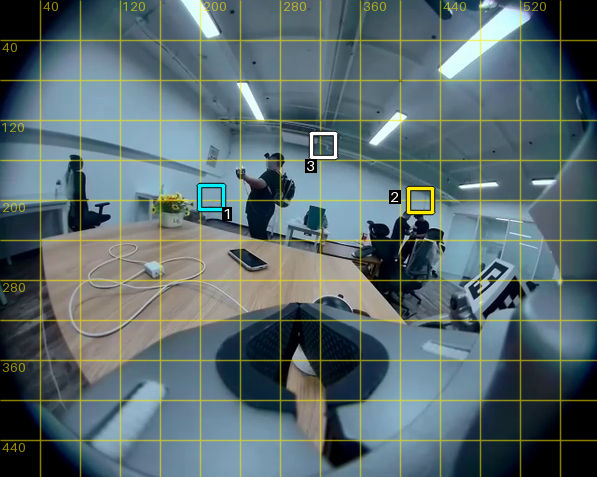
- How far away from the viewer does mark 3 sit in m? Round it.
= 3.8
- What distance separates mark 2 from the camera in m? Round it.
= 3.8
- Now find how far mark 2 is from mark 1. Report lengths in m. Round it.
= 6.7
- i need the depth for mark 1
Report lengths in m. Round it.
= 3.8
